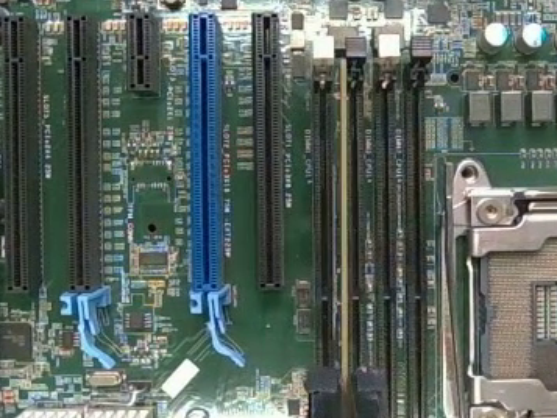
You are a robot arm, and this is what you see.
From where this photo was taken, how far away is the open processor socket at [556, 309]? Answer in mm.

~203 millimeters

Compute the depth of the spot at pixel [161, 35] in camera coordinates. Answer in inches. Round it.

~8 inches

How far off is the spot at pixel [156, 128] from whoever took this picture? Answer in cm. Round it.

~21 centimeters

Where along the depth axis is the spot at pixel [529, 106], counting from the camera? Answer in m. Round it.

~0.20 meters

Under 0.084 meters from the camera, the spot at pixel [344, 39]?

no

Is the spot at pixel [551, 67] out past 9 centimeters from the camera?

yes

